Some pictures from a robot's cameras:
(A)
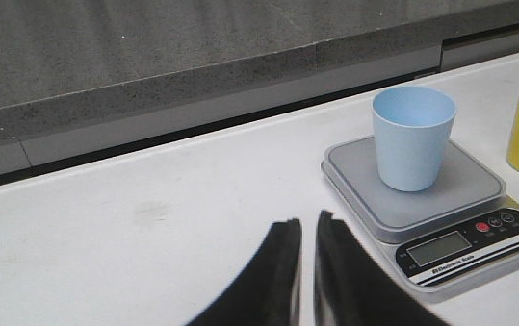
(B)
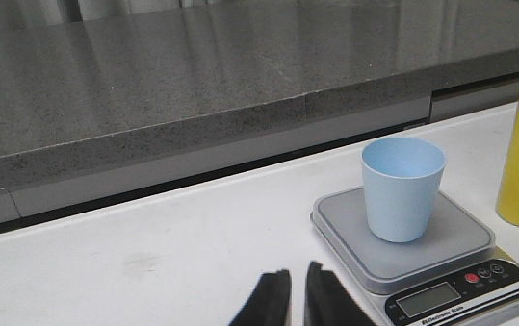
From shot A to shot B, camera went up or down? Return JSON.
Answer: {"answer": "up"}
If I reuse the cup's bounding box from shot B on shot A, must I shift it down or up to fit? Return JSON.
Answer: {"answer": "up"}
